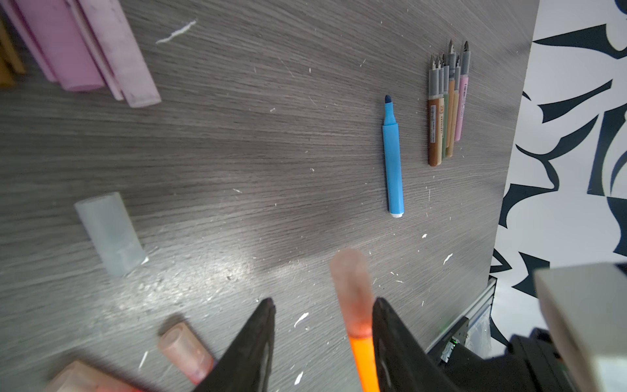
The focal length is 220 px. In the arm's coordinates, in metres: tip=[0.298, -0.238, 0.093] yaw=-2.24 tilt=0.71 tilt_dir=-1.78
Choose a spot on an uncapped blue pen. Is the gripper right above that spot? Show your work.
Uncapped blue pen: at (392, 162)
Where the gripper would land: (249, 246)
Error right in the image ≈ 0.146 m
Error up in the image ≈ 0.051 m
Image right, in the arm's axes = (cos(yaw), sin(yaw)) = (cos(-2.24), sin(-2.24)) = (-0.620, -0.784)
Image up, in the arm's axes = (-sin(yaw), cos(yaw)) = (0.784, -0.620)
Move = error right · image right + error up · image up = 0.146 · (-0.620, -0.784) + 0.051 · (0.784, -0.620) = (-0.051, -0.146) m
Target = tip + move = (0.298, -0.238) + (-0.051, -0.146) = (0.247, -0.384) m
Length of the move = √((-0.051)² + (-0.146)²) = 0.155 m
Lined up (within 0.02 m)? 0.155 ≥ 0.02, so no
